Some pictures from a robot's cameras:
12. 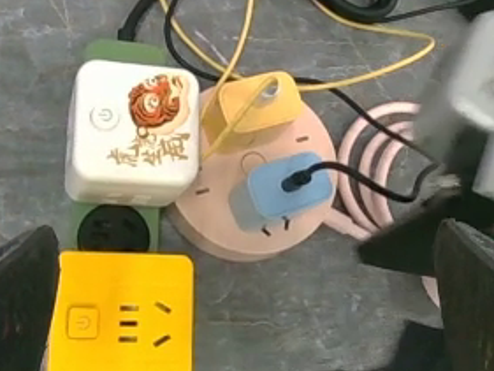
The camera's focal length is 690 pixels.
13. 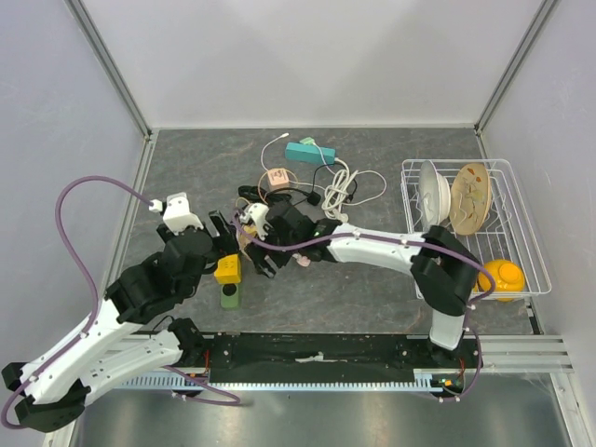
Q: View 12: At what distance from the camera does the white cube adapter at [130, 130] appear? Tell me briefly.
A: Approximately 12.2 in.
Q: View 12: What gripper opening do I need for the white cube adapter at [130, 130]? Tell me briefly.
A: My estimate is 2.3 in.
